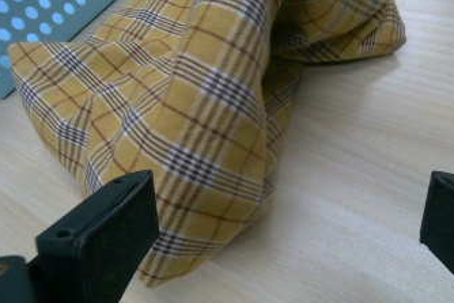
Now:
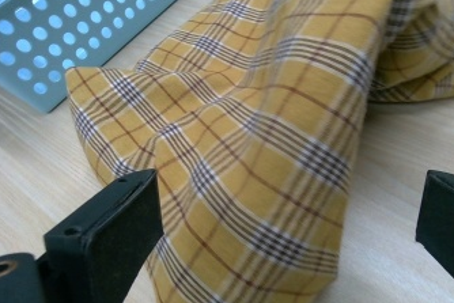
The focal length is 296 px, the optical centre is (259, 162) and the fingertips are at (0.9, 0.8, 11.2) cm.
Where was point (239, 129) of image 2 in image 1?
[165, 78]
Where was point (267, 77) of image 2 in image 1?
[186, 29]
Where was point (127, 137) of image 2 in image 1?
[69, 102]
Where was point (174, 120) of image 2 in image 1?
[112, 81]
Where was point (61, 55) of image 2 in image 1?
[11, 39]
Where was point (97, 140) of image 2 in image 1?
[40, 106]
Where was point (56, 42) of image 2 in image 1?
[4, 27]
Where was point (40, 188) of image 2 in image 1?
out of view
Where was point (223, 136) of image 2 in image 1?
[150, 85]
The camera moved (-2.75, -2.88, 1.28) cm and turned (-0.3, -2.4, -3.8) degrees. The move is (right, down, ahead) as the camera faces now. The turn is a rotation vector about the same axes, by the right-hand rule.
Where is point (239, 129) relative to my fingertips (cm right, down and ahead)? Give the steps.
Same point in image 1: (165, 78)
Lens distortion: small
With the camera's turn undone = (165, 78) rotated by (0.3, 2.4, 3.8) degrees = (184, 72)
Shift in y = 72 - 129 = -57 px
Pixels from centre = 72 - 162 = -90 px
Depth = (focal length · move down - pixels from centre · move ahead) / shift = (296 · (-2.88) - (-90) · 1.28) / (-57) = (-852.48 - (-115.2)) / (-57) = -737.28 / (-57) = 12.9 cm
Right of the camera = (x - centre x) · depth / focal length = (239 - 259) · 12.9 / 296 = -0.9 cm
Down from the camera = (y - centre y) · depth / focal length = (129 - 162) · 12.9 / 296 = -1.4 cm
From the fingertips = (right, down, depth) - fingertips = (-0.9, -1.4, 12.9) - (0.9, 0.8, 11.2) = (-1.8, -2.2, 1.7) cm
Between the fingers? no
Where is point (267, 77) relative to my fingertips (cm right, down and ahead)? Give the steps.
Same point in image 1: (186, 29)
Lens distortion: small
With the camera's turn undone = (186, 29) rotated by (0.3, 2.4, 3.8) degrees = (208, 24)
Shift in x = 208 - 267 = -59 px
Pixels from centre = 208 - 259 = -51 px
Depth = (focal length · move right - pixels from centre · move ahead) / shift = (296 · (-2.75) - (-51) · 1.28) / (-59) = (-814 - (-65.28)) / (-59) = -748.72 / (-59) = 12.7 cm
Right of the camera = (x - centre x) · depth / focal length = (267 - 259) · 12.7 / 296 = 0.3 cm
Down from the camera = (y - centre y) · depth / focal length = (77 - 162) · 12.7 / 296 = -3.6 cm
From the fingertips = (right, down, depth) - fingertips = (0.3, -3.6, 12.7) - (0.9, 0.8, 11.2) = (-0.6, -4.4, 1.5) cm
Between the fingers? no
